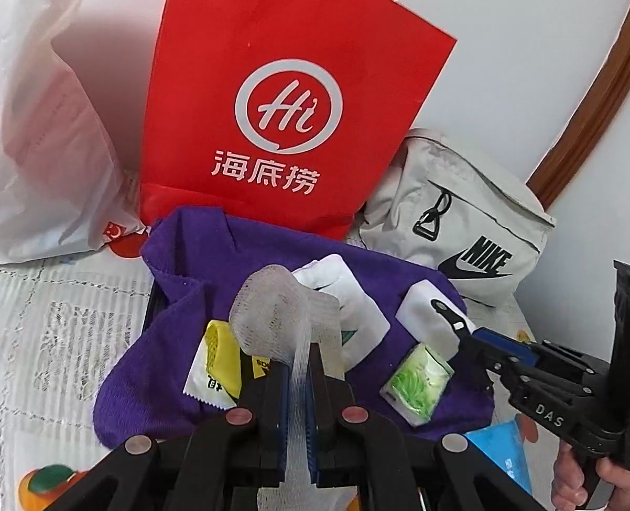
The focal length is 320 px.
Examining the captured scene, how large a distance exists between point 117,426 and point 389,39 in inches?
12.86

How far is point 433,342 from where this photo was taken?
32.1 cm

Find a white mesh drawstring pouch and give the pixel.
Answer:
(270, 315)

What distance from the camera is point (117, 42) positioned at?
0.23 meters

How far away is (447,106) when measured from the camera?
41.2cm

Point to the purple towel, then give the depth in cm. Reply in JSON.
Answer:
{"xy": [152, 378], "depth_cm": 17.9}

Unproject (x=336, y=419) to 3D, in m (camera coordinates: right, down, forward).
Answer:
(0.006, 0.043, 0.077)

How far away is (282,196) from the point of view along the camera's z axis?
301 millimetres

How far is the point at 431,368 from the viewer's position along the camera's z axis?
294 mm

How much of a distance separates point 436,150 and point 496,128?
0.754 ft

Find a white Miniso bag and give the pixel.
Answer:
(0,117)

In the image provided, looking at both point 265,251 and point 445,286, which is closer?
point 265,251

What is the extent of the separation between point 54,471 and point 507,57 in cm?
69.3

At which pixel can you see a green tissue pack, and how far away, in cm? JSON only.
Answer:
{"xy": [416, 381], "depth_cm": 26.9}

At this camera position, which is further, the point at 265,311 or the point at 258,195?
the point at 258,195

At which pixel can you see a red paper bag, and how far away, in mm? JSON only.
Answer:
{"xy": [288, 90], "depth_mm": 223}

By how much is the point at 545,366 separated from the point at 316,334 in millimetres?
202

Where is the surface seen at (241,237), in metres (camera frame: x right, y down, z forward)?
(-0.070, -0.017, 0.304)

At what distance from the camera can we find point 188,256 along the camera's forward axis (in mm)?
277

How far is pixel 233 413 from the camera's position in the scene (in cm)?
7.7

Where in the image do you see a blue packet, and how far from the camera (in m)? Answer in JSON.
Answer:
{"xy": [503, 452], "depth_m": 0.215}

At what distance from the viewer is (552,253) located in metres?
0.57

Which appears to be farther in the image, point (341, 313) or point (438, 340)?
point (438, 340)
